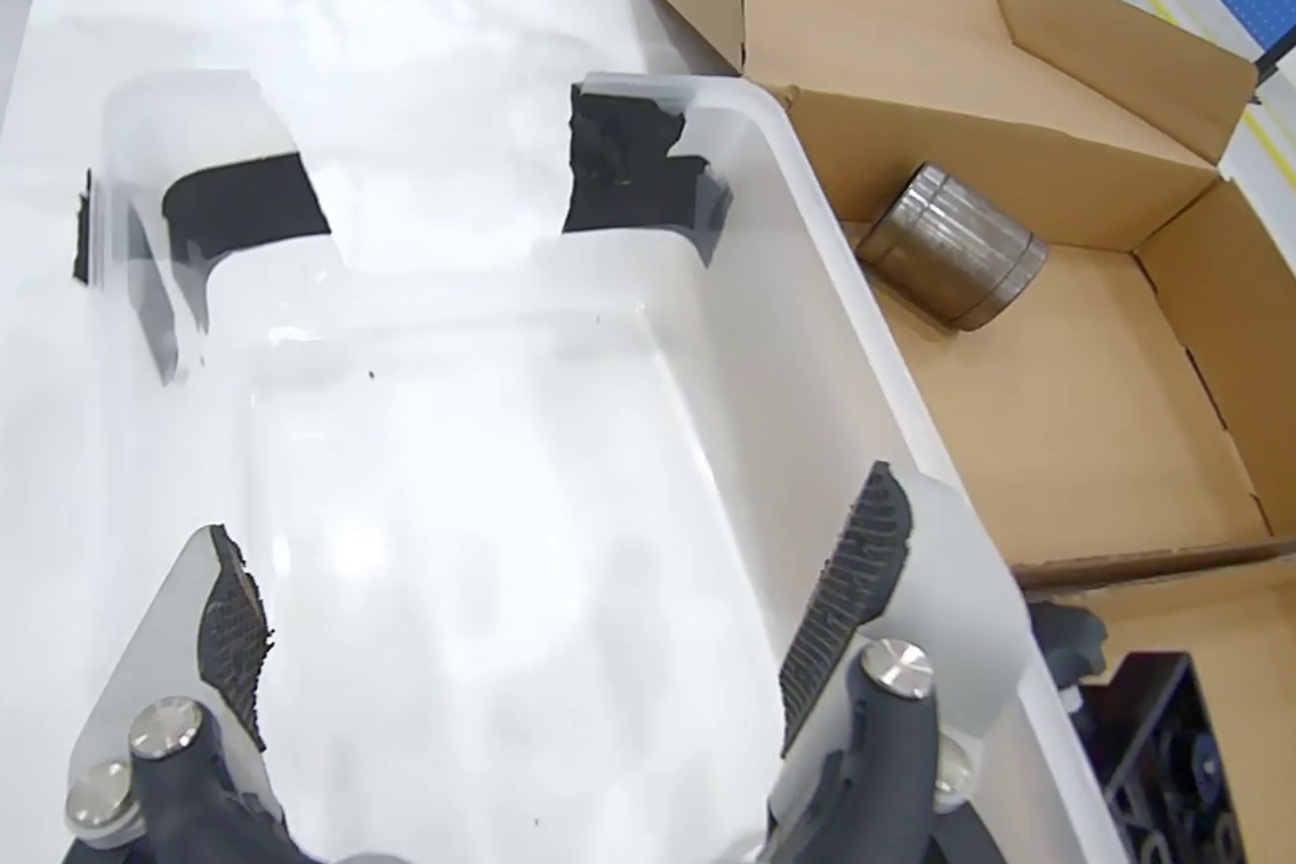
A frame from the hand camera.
Input: Would the metal cylinder make it through a 100 mm-wide passage? Answer yes or no.
Output: Yes.
